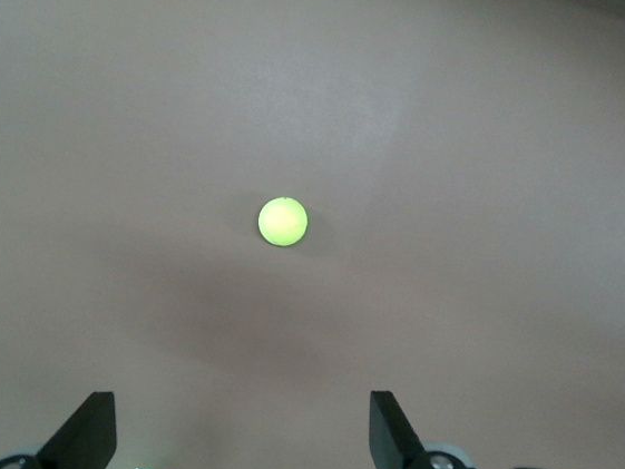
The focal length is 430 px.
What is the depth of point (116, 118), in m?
0.599
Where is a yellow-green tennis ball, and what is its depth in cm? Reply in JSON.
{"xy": [282, 217], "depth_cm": 57.2}
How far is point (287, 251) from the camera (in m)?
0.626
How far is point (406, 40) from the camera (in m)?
0.575
